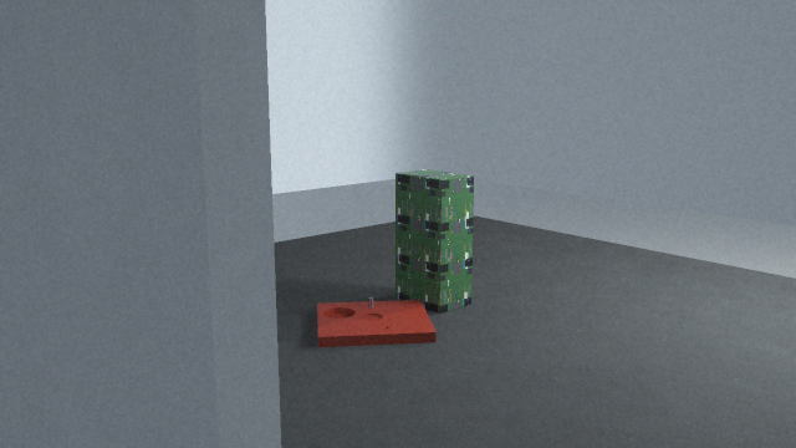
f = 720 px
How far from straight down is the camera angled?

Approx. 78°

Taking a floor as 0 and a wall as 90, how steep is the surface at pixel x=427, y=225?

Approx. 90°

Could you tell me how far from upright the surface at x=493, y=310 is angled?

Approx. 90°

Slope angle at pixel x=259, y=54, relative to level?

Approx. 90°

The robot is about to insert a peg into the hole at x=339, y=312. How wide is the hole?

Approx. 48 mm

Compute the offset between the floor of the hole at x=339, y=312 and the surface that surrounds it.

Approx. 9 mm

